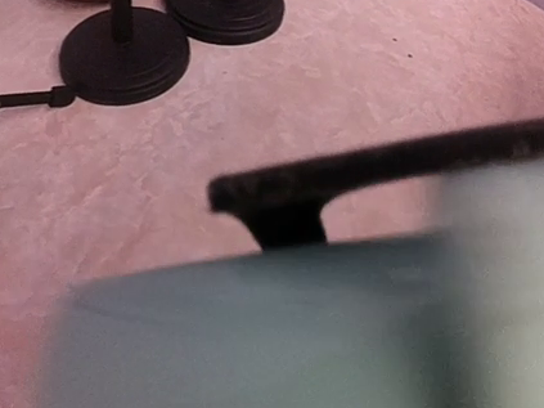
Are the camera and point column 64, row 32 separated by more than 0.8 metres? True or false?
False.
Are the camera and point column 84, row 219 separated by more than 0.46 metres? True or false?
False.
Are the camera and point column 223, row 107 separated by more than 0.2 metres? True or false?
True.
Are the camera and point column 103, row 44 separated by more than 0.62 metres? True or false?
False.
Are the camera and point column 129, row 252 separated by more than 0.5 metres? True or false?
False.
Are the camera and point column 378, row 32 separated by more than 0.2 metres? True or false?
True.
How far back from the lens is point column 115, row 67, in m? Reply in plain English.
That's 0.323 metres.
